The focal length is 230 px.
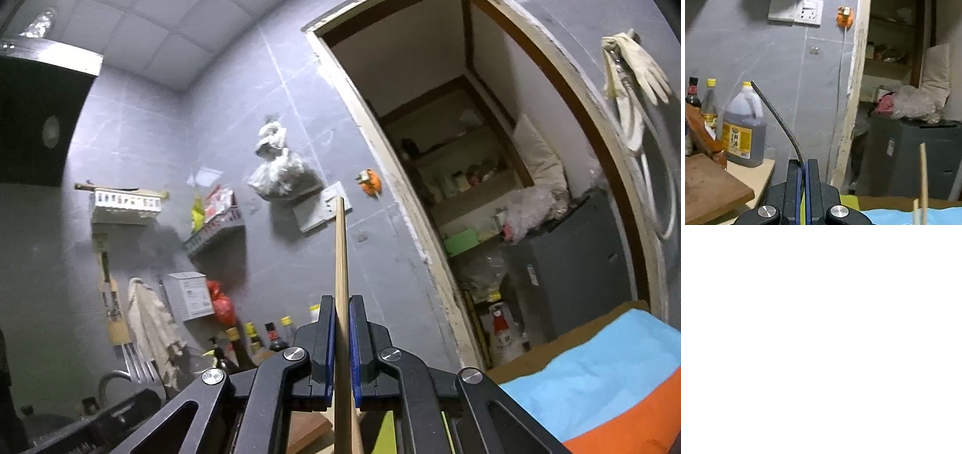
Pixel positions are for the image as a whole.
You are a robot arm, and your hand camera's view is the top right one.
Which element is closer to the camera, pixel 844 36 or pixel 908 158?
pixel 844 36

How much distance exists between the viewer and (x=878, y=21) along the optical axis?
197.9 centimetres

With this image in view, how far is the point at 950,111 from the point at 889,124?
56.5 cm

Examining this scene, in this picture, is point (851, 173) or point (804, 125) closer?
point (804, 125)

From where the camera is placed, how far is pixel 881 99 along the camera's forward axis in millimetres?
1797

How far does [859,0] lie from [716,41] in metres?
0.505

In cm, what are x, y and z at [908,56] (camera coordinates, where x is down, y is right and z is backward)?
(-51.9, 82.2, -202.5)

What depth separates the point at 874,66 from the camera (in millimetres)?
2054

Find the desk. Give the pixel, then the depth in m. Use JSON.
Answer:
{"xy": [758, 172], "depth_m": 0.640}

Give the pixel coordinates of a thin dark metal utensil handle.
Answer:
[778,119]

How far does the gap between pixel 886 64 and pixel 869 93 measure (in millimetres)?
322

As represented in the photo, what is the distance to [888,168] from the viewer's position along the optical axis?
1.237 meters

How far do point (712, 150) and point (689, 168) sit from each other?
105 mm

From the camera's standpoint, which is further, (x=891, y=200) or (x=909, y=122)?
(x=909, y=122)

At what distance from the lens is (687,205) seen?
0.348m

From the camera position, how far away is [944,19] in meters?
1.604

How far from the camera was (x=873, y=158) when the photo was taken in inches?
58.51

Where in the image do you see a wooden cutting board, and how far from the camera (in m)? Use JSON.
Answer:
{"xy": [687, 202], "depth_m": 0.356}

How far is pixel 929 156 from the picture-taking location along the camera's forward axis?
1190 millimetres

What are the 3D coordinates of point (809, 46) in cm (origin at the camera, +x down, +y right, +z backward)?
(-21.3, -4.4, -70.9)
